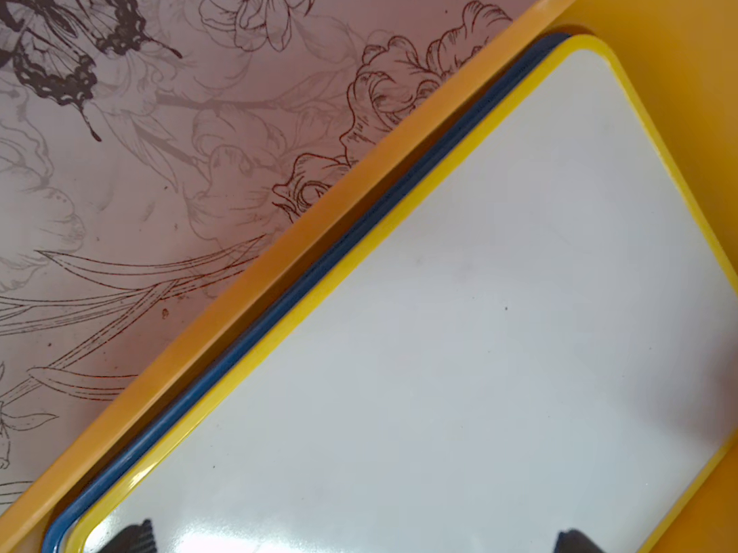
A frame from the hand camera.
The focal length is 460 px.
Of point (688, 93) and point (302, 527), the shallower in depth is point (302, 527).
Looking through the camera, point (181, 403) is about 16.1 cm away.
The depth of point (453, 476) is 19.1 cm.
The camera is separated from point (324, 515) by 17.7 cm.
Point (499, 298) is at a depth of 19.3 cm.
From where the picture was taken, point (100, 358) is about 18.3 cm away.
